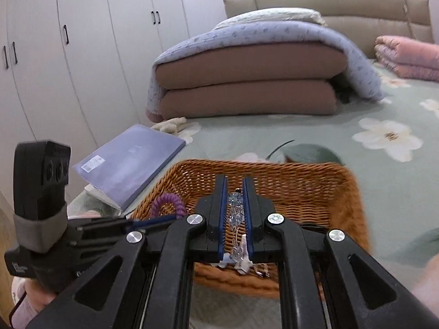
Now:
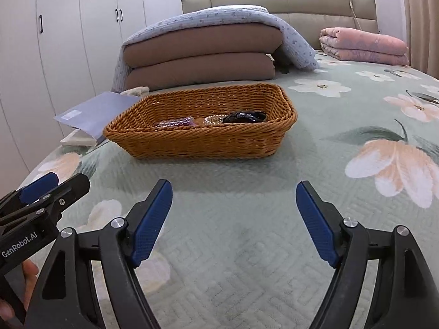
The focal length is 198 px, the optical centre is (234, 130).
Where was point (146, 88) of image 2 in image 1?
[183, 120]
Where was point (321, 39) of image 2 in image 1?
[377, 47]
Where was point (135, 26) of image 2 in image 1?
[175, 28]
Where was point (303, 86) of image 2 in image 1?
[368, 135]
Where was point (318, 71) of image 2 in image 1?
[381, 101]
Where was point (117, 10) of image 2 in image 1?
[154, 12]
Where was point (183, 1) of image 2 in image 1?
[225, 1]
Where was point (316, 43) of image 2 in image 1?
[371, 52]
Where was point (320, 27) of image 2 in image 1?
[375, 34]
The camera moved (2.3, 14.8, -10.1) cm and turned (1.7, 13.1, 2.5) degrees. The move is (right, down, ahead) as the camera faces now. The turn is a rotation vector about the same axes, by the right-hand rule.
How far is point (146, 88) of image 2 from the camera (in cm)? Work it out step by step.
In image 1: (183, 120)
Lens distortion: too large to triangulate
Depth by eye ≈ 65.8 cm
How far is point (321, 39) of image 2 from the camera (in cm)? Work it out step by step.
In image 1: (377, 47)
Lens distortion: too large to triangulate
Depth by eye ≈ 139.3 cm
